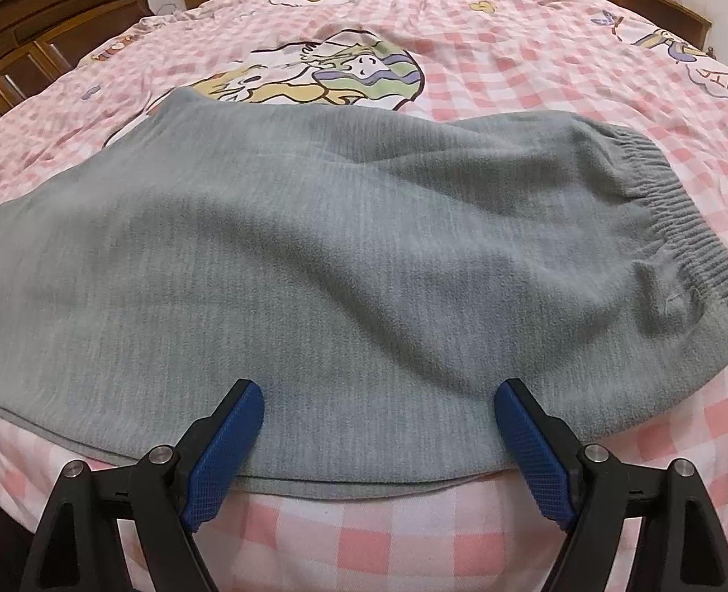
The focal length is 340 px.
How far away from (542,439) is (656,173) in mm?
133

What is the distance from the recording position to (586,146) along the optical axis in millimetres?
118

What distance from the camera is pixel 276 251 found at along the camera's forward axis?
0.392ft

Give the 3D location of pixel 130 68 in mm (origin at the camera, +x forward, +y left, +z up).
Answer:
(405, 426, 402)

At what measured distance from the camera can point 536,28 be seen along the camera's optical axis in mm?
344

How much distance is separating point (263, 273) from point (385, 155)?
0.07 meters

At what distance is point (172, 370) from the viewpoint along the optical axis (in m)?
0.11

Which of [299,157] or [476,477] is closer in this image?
[476,477]

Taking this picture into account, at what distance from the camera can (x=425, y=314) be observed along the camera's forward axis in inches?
4.26

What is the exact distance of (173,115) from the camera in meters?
0.17

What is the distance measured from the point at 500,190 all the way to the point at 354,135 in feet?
0.23

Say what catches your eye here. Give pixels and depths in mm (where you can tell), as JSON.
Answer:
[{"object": "elastic waistband", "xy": [680, 228]}, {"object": "pink checked bed", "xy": [548, 83], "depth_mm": 208}]

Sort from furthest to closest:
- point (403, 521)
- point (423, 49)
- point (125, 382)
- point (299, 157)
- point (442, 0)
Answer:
point (442, 0) > point (423, 49) > point (299, 157) > point (125, 382) > point (403, 521)

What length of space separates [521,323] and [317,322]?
0.07 meters

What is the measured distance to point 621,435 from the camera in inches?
3.51

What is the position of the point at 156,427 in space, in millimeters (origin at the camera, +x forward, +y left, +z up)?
(104, 77, -49)

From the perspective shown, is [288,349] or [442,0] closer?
[288,349]

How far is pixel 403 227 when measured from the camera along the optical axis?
12.1 centimetres
